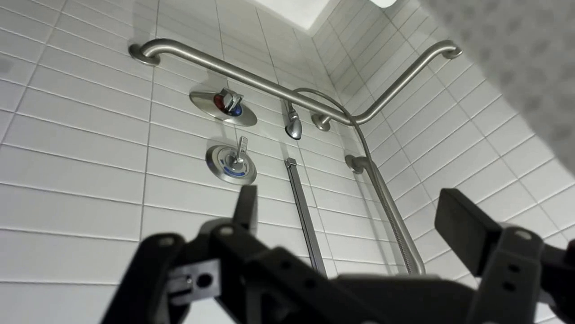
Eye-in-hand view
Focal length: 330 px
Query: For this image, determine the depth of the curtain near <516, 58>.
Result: It's 83.3 cm away.
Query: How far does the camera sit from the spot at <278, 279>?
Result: It's 8.3 cm away.
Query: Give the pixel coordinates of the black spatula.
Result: I don't see any black spatula in this image.
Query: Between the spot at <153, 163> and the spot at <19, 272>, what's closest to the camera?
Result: The spot at <19, 272> is nearer.
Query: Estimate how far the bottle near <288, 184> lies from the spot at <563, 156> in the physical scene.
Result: I can't tell, because I don't see any bottle.
